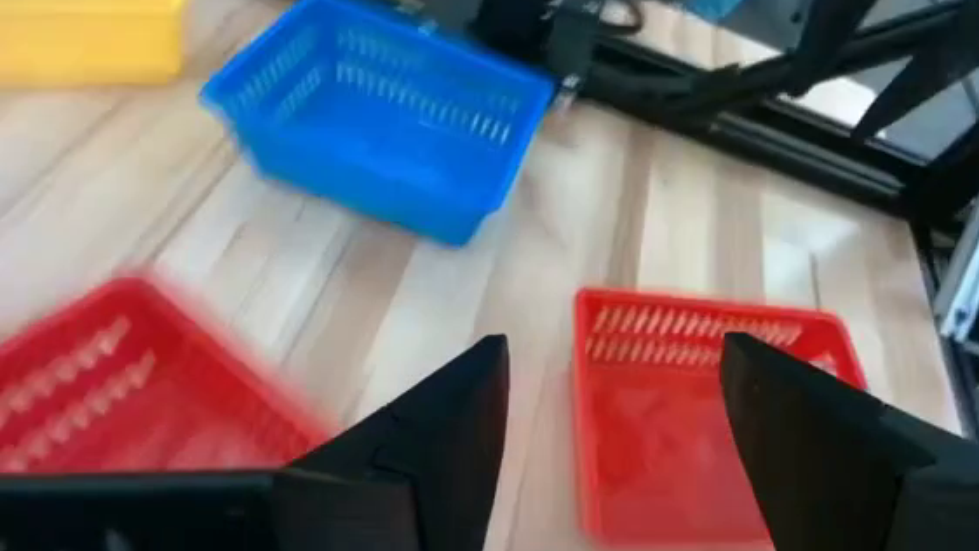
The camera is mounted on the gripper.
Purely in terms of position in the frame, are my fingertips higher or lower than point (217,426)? Higher.
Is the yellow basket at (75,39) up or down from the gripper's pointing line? Up.
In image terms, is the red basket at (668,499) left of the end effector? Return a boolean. False
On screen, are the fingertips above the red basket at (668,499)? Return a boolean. True.
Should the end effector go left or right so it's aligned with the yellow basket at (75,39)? Left.
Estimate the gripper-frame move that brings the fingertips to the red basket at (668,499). Right: 4.2cm; down: 15.0cm; forward: 12.6cm.
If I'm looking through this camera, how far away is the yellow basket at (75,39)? ~29.6cm.
